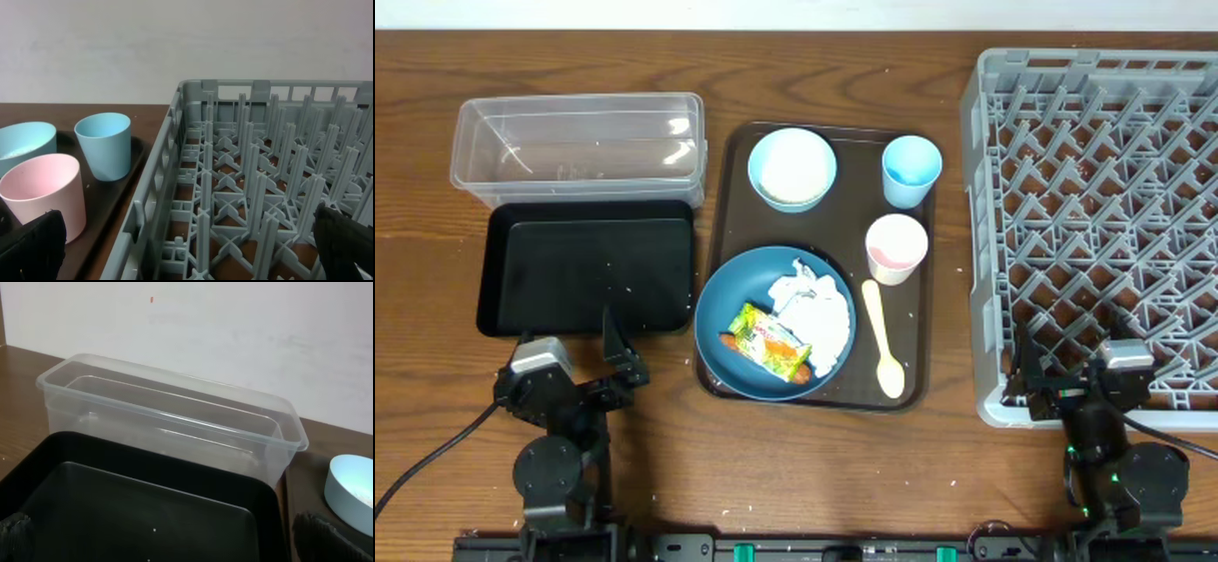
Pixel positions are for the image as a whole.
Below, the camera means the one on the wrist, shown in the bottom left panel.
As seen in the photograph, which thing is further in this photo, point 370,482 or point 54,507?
point 370,482

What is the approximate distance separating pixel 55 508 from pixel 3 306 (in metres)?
0.578

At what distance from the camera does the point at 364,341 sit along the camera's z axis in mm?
542

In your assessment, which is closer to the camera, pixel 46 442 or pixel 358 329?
pixel 46 442

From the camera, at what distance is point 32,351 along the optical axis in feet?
2.216

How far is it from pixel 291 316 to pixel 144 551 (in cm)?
48.2

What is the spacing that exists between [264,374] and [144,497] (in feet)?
1.275

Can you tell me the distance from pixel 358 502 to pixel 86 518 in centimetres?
30.2

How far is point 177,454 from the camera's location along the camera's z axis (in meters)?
0.361

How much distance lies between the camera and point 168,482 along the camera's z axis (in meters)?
0.349

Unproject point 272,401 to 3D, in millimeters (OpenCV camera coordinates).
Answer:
(119, -28, 410)

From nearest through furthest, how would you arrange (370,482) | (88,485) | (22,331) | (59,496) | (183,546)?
(183,546) → (59,496) → (88,485) → (370,482) → (22,331)

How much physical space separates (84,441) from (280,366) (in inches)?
16.55

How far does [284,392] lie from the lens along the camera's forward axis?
61.1 cm

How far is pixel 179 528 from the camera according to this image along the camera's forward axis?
0.992ft

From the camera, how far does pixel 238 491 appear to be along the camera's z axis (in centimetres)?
34.1

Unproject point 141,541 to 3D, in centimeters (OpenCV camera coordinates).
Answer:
(-4.5, 12.0, 27.8)

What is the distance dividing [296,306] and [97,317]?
1.308ft

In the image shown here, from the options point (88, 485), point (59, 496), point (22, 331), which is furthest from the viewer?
point (22, 331)

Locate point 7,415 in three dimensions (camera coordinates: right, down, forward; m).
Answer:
(-0.287, -0.010, 0.428)

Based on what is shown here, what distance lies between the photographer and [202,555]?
11.00 inches

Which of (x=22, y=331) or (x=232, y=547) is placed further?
(x=22, y=331)

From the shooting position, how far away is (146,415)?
1.097 feet
